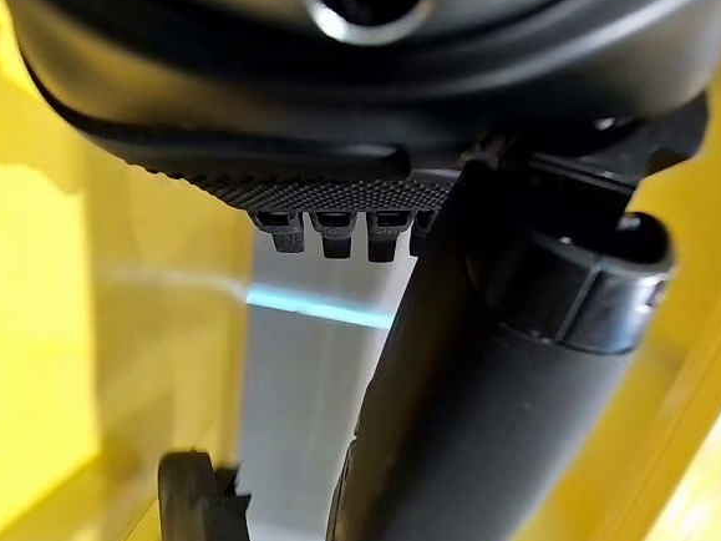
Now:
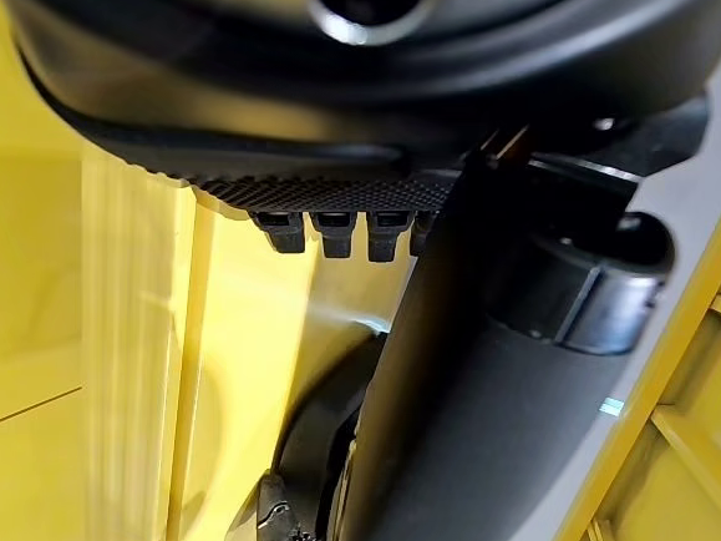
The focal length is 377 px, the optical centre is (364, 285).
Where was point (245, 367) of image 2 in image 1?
[35, 312]
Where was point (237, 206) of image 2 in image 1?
on the gripper
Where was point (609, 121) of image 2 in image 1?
on the gripper
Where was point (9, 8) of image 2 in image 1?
on the gripper
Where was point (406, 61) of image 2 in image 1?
on the gripper
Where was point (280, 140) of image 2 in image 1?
on the gripper
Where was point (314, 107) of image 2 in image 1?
on the gripper
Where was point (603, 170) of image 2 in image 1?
on the gripper
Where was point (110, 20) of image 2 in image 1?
on the gripper
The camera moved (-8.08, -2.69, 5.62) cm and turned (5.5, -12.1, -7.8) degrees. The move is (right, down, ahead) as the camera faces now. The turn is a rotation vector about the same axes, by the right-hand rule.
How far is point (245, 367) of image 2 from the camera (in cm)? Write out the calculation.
In image 1: (35, 312)
Lens distortion: small
With the camera's turn undone = (35, 312) rotated by (-5.5, 12.1, 7.8) degrees = (151, 308)
Parallax in x = 151 - 245 = -94 px
Pixels from centre = 151 - 364 = -213 px
Depth = (focal length * move right - pixels from centre * move ahead) / parallax = (377 * (-8.08) - (-213) * 5.62) / (-94) = (-3046.16 - (-1197.06)) / (-94) = -1849.1 / (-94) = 19.7 cm
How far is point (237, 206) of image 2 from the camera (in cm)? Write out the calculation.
In image 1: it moves with the camera, so can't triangulate
Depth by eye ~ 9.8 cm
